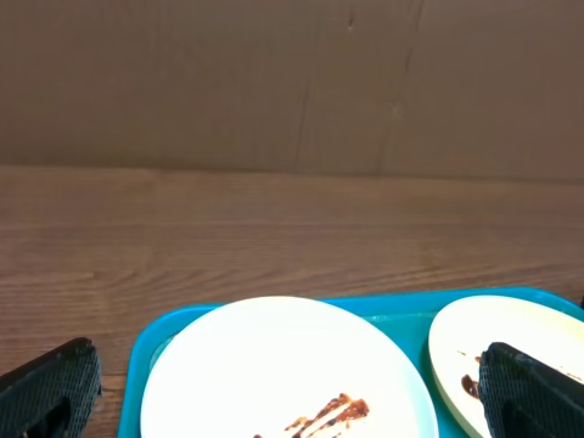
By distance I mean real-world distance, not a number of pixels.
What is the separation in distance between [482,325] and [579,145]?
54.5 cm

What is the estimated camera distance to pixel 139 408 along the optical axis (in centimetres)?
25.2

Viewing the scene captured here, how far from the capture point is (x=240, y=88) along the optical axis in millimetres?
556

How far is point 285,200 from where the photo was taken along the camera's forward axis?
0.56 meters

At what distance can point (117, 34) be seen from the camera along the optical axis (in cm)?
49.6

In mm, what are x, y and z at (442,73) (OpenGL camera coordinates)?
(227, 220, -596)

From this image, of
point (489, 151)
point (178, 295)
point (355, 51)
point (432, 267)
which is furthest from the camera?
point (489, 151)

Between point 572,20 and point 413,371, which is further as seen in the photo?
point 572,20

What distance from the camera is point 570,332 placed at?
350mm

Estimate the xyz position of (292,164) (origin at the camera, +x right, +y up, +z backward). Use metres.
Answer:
(0.001, 0.086, -0.630)

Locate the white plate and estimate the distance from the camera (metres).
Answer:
[282,364], 0.297 metres

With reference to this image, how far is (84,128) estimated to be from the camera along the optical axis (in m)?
0.55

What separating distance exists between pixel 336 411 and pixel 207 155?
1.419 ft

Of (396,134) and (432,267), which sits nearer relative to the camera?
(432,267)

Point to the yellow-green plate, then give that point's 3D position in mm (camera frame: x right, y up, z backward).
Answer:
(562, 347), at (239, -113, -346)

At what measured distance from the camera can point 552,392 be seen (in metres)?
0.07

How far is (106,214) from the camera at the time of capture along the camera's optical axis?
46.5 cm

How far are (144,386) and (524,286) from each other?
367 millimetres

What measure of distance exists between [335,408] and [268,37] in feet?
1.50
